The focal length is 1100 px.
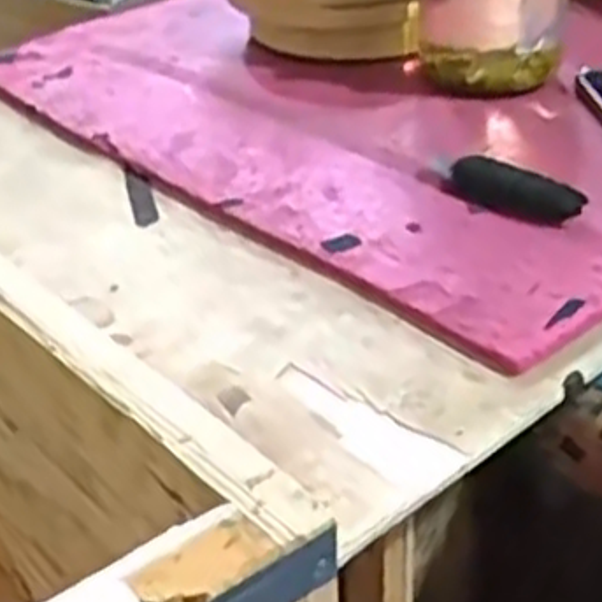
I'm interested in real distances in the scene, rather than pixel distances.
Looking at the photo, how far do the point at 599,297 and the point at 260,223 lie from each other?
210 millimetres

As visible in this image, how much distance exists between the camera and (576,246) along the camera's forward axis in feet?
2.04

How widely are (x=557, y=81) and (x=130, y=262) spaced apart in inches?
13.82

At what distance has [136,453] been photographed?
0.44 metres

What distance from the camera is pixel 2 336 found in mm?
505

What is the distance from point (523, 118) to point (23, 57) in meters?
0.41

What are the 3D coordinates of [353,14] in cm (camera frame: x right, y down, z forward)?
(3.8, -20.6, 80.0)

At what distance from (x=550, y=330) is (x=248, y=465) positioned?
224 millimetres

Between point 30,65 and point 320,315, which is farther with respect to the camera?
point 30,65

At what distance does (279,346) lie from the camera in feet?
1.90

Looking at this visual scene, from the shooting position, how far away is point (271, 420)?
0.54 meters

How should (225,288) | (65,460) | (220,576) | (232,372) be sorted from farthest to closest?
(225,288) > (232,372) > (65,460) > (220,576)

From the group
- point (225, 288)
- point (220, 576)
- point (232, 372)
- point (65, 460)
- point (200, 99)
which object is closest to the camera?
point (220, 576)

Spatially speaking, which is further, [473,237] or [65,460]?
[473,237]

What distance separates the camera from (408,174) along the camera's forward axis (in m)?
0.71

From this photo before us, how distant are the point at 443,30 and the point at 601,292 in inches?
11.55

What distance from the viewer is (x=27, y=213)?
709mm

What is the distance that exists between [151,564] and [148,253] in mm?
317

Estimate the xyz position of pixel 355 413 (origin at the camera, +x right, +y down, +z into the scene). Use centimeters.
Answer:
(2.6, 5.5, 53.3)

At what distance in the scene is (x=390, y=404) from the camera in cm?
53.7

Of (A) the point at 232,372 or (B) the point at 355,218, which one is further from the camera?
(B) the point at 355,218

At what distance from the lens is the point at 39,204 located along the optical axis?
717mm

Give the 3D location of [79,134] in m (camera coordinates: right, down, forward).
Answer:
(-0.153, -0.116, 0.780)
